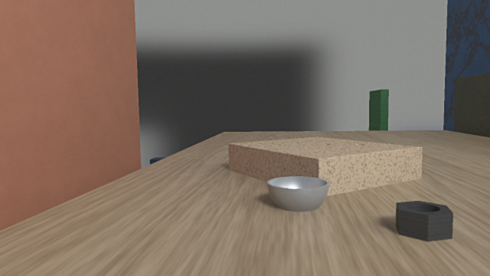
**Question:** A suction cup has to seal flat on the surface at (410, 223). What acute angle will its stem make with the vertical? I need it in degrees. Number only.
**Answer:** 90

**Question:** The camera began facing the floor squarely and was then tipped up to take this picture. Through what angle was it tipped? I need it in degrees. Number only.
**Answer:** 85

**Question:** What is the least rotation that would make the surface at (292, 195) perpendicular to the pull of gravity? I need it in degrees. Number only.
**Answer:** 79

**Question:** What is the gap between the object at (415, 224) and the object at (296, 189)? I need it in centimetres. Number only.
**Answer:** 6

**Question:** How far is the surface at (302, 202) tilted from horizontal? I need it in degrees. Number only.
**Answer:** 68

